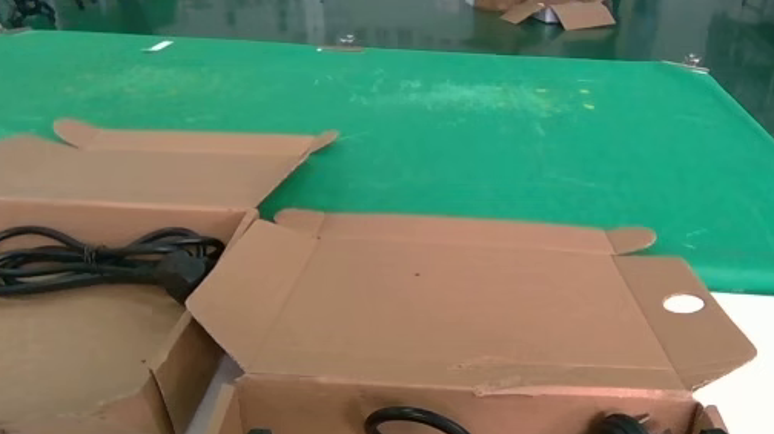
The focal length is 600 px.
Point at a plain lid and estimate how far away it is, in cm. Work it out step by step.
Position in the image: (452, 302)
Opposite edges: (197, 291), (730, 320)
Size in the image = √((730 - 197)² + (320 - 291)²) = 534 px
True size ≈ 32.0 cm
Distance from the camera = focal length · true size / size in the image = 600 · 32.0 / 534 = 36.0 cm
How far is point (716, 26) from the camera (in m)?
3.585
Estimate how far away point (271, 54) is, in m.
0.915
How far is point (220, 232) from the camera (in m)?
0.459
